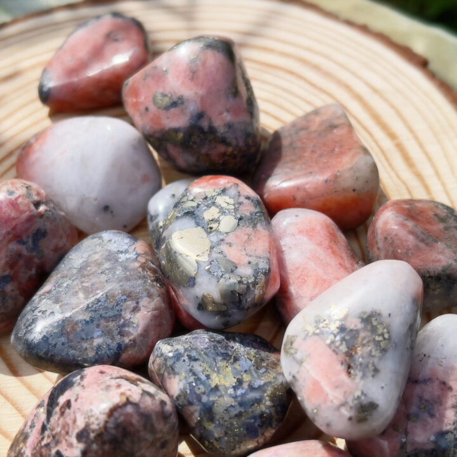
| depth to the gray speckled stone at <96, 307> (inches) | 5.3 |
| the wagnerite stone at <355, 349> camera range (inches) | 4.7 |
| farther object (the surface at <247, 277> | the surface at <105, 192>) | surface at <105, 192> |
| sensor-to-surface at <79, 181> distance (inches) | 6.1 |
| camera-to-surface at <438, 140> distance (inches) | 6.6 |
